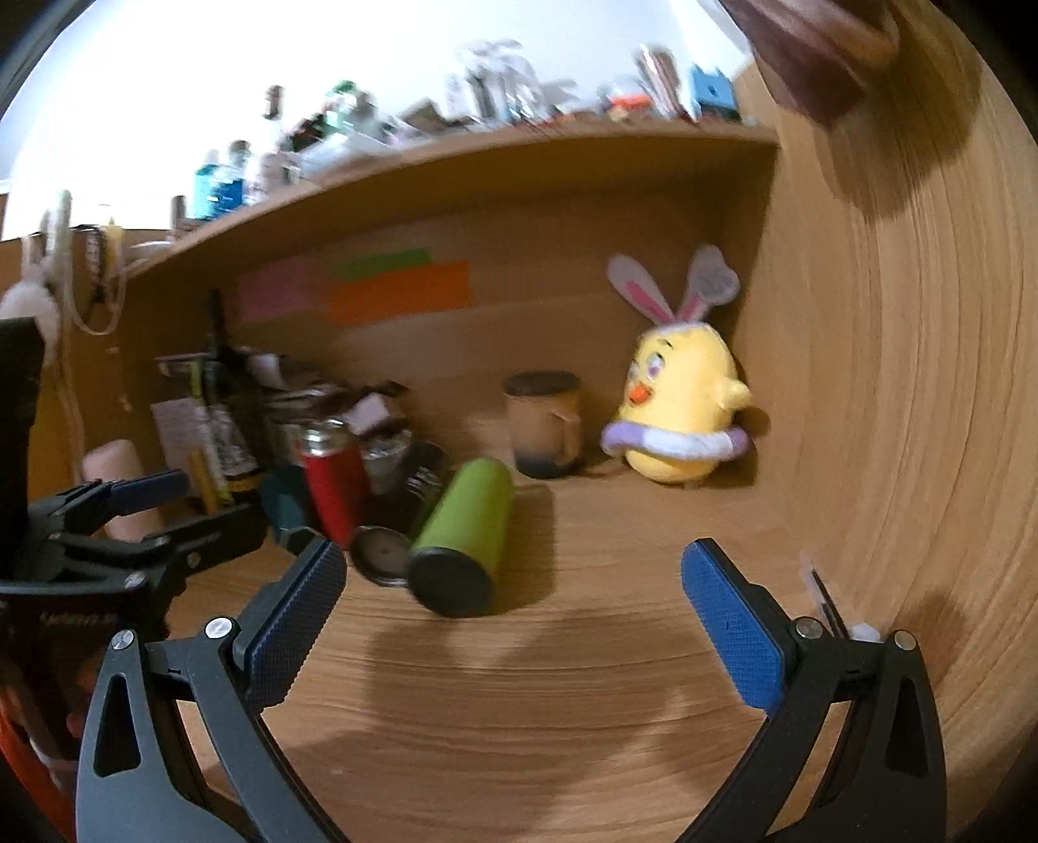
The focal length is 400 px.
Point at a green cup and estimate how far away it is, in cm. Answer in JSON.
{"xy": [455, 557], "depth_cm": 25.9}
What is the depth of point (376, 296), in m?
0.511
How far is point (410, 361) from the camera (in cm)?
54.0
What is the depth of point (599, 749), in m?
0.161
